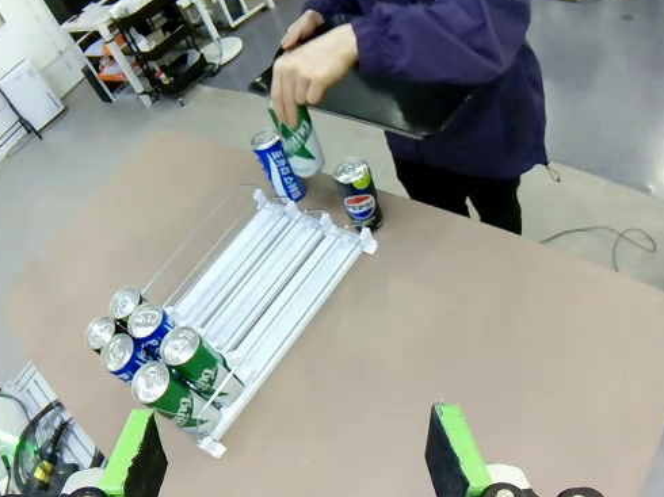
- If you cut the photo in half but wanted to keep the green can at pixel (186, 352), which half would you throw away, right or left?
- Right
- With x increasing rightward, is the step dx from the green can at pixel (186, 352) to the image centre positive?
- Yes
